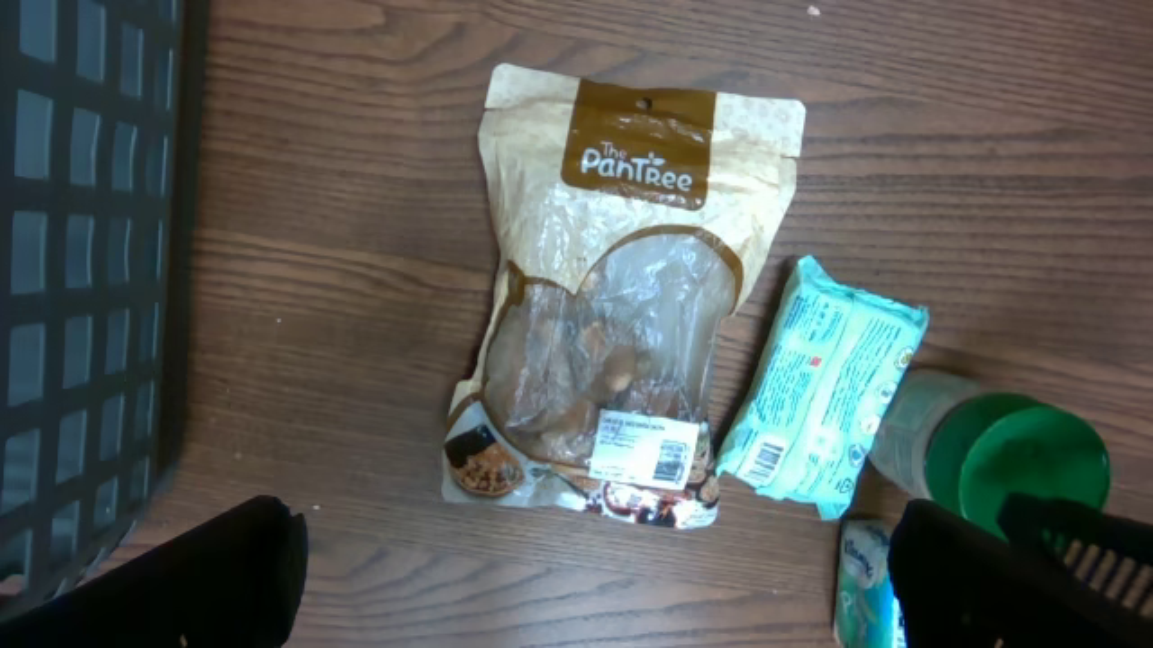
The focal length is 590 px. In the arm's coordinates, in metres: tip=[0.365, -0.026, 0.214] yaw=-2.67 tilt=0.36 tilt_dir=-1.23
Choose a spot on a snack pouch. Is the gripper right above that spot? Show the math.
Snack pouch: pixel (642, 177)
Going straight down, the gripper lands at: (558, 355)
Offset right in the picture: about 0.038 m
Offset up in the picture: about 0.085 m
Picture right, in the arm's axes = (cos(yaw), sin(yaw)) = (cos(-2.67), sin(-2.67)) = (-0.891, -0.454)
Picture up, in the arm's axes = (-sin(yaw), cos(yaw)) = (0.454, -0.891)
Move = offset right * picture right + offset up * picture up = 0.038 * (-0.891, -0.454) + 0.085 * (0.454, -0.891) = (0.005, -0.093) m
Target = tip + move = (0.365, -0.026) + (0.005, -0.093) = (0.370, -0.119) m
Length of the move = sqrt(0.005^2 + (-0.093)^2) = 0.093 m
Lined up (within 0.02 m)? 0.093 >= 0.02, so no
